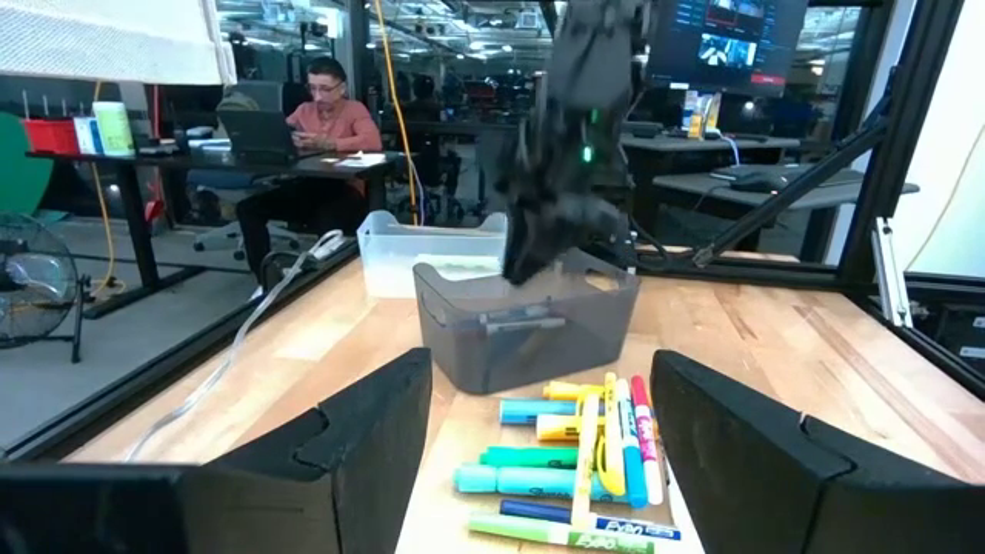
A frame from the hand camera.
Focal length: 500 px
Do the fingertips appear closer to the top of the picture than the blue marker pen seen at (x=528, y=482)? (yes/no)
yes
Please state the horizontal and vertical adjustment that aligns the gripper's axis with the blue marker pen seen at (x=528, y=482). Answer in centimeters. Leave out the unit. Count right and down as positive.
0.9, 17.0
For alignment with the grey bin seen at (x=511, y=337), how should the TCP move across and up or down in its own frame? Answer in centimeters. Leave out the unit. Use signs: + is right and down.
0.1, 12.9
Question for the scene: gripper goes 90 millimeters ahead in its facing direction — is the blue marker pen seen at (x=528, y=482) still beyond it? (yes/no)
yes
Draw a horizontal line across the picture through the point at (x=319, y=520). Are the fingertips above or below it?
above
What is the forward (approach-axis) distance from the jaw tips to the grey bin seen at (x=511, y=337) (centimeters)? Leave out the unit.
27.9
